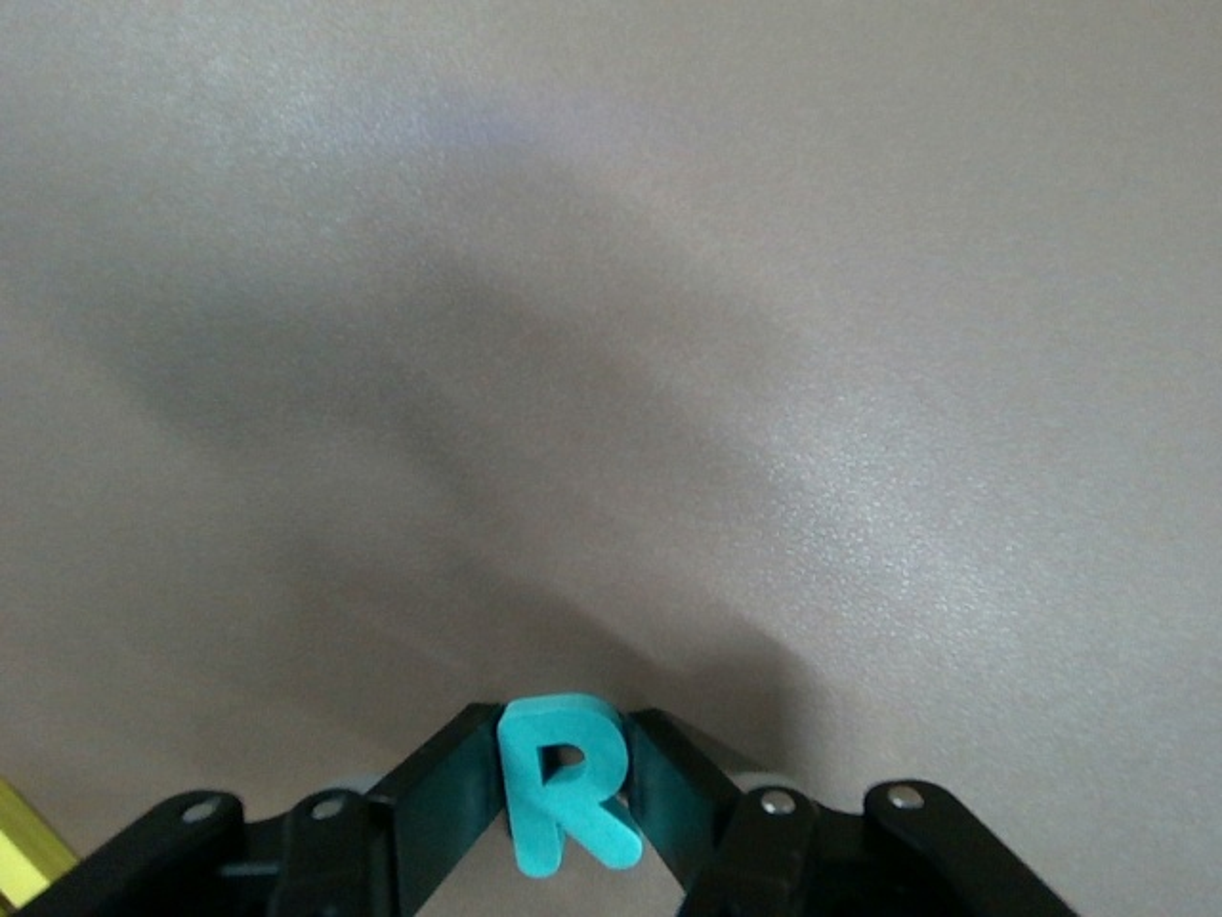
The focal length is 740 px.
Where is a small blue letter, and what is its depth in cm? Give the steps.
Location: (569, 801)
Edge pixels: (557, 696), (577, 840)
Size in the image = √((577 − 557)² + (840 − 696)²) = 145 px
Physical size ≈ 2.7 cm
Depth = focal length × physical size ÷ size in the image = 740 × 2.7 ÷ 145 = 13.8 cm
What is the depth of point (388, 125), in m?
0.14
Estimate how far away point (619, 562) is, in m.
0.14
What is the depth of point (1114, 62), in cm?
13.5
